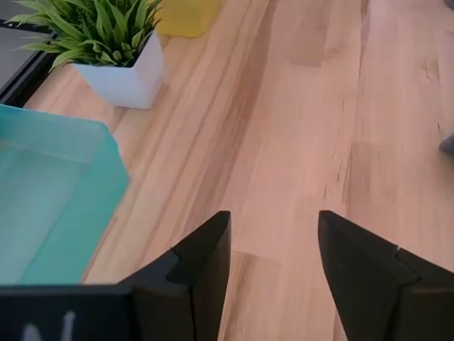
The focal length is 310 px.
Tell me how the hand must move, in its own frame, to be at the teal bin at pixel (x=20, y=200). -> left: 0.236 m, then down: 0.071 m, then forward: 0.175 m
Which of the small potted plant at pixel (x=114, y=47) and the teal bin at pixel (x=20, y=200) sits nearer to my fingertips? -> small potted plant
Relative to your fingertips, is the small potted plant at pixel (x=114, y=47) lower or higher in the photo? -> higher
